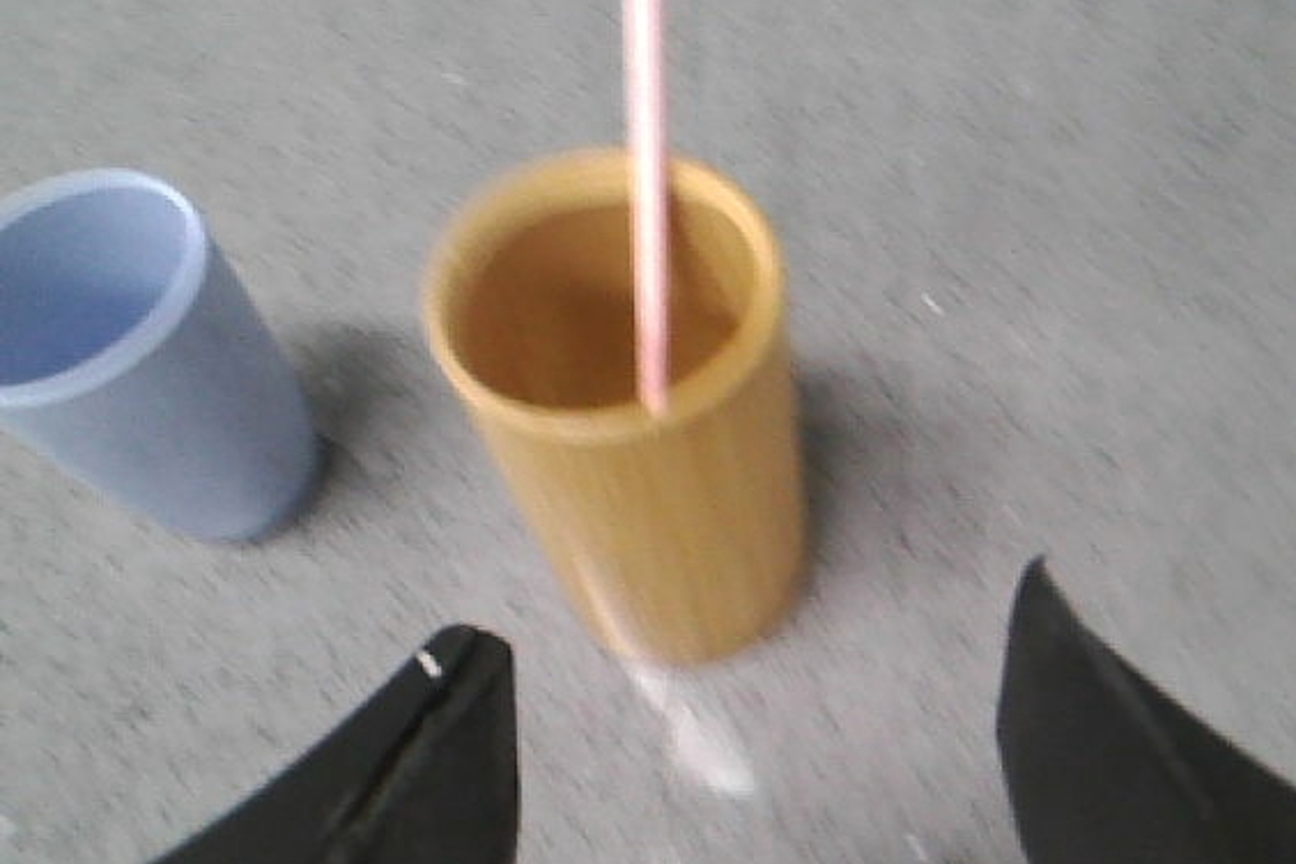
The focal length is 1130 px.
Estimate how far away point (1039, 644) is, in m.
0.102
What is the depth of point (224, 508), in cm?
35.6
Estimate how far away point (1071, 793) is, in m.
0.094
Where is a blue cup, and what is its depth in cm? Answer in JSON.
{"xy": [145, 375], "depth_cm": 29.8}
